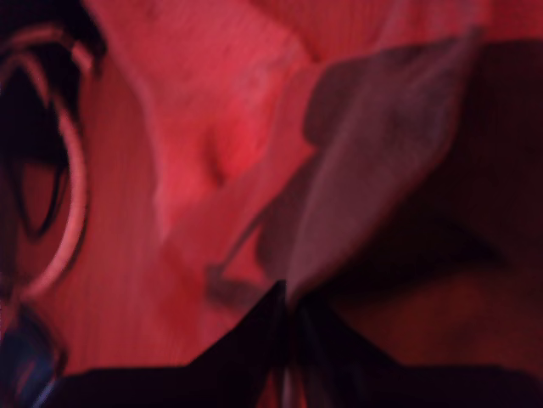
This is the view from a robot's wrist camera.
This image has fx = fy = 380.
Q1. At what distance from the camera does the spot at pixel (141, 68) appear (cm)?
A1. Estimated at 28.9 centimetres.

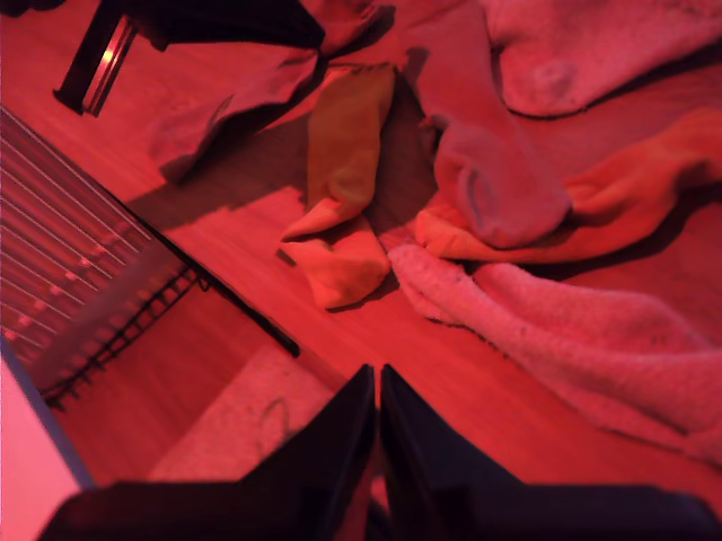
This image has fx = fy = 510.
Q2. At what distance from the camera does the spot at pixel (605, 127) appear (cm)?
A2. Estimated at 32.9 centimetres.

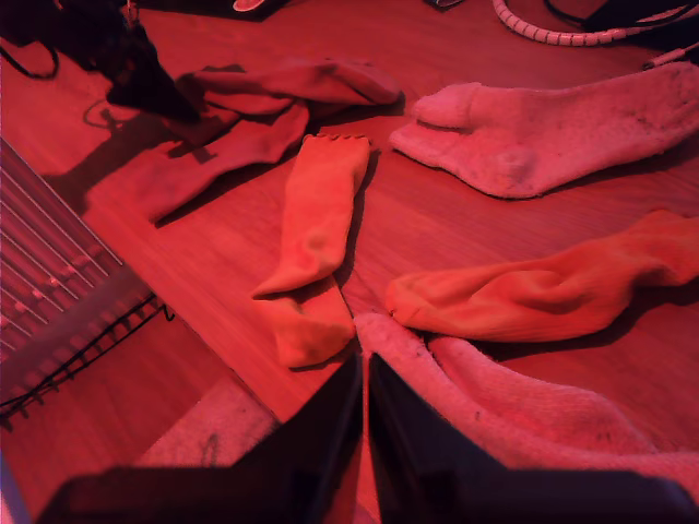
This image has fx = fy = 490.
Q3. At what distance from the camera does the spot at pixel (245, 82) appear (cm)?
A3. Estimated at 46.2 centimetres.

